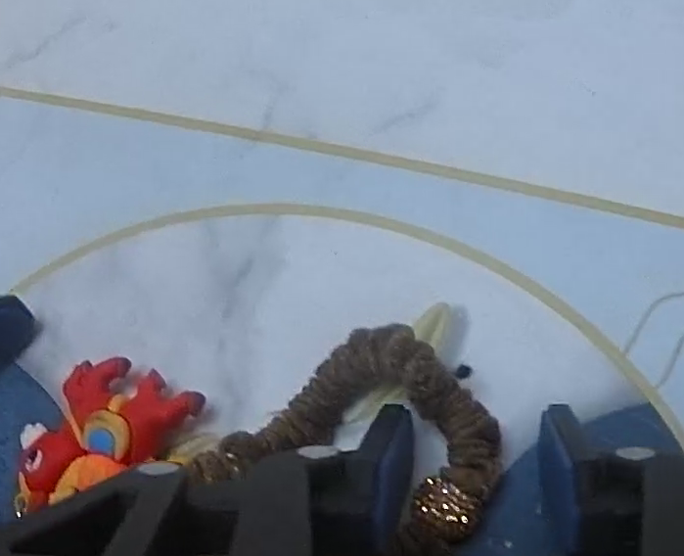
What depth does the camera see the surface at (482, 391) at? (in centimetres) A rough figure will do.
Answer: 18 cm
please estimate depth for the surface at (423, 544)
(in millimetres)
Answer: 154 mm
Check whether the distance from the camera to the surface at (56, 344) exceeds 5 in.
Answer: Yes
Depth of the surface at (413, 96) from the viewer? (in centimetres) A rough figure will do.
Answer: 22 cm
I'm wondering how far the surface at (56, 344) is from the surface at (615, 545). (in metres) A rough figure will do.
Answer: 0.16 m
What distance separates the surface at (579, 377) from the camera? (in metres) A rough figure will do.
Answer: 0.17 m
